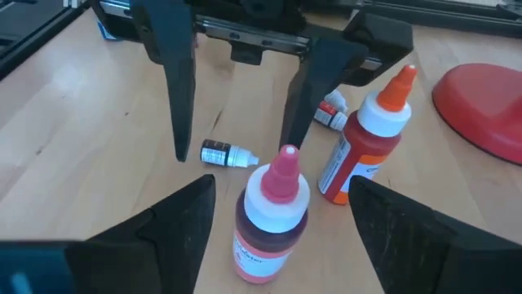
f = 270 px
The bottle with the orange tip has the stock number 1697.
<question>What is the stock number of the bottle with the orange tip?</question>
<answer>1697</answer>
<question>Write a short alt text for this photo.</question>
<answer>Robot grippers reach around small bottles with pointed caps on a wooden surface.</answer>
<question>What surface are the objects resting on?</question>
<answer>They are on a pale, light-brown wooden surface.</answer>
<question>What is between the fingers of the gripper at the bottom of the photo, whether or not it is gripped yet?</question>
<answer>A bottle with a pink tip</answer>
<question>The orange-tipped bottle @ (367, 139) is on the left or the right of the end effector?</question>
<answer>Right.</answer>
